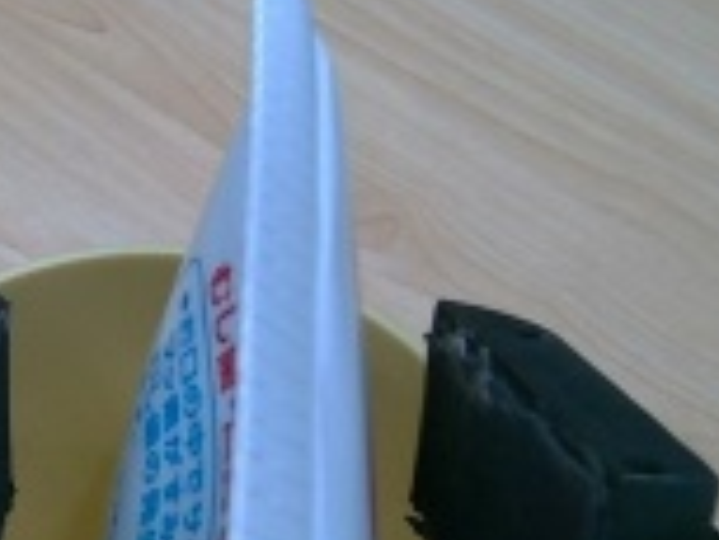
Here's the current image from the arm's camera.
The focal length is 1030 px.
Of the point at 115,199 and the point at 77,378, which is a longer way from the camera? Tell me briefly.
I'd go with the point at 115,199.
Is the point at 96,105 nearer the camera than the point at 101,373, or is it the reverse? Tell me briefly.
The point at 101,373 is closer to the camera.
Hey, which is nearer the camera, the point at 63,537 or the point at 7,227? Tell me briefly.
Closer: the point at 63,537
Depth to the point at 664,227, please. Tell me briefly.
Approximately 288 millimeters.
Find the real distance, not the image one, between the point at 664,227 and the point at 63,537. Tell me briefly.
Roughly 183 millimeters in a straight line.
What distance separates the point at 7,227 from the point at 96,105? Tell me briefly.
My estimate is 50 millimeters.
